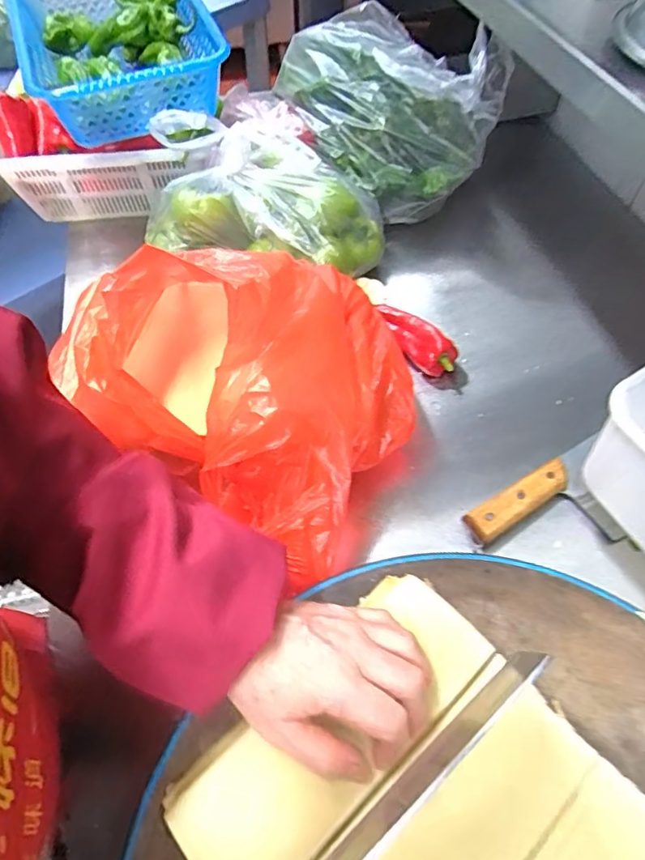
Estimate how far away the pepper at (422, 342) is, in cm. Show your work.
Edge pixels: (378, 305), (452, 373)
Real size ≈ 10.8 cm
Size in the image = √((452 - 378)² + (373 - 305)²) = 100 px
Focal length ≈ 530 px
Depth = focal length × real size / size in the image = 530 × 10.8 / 100 = 57.2 cm
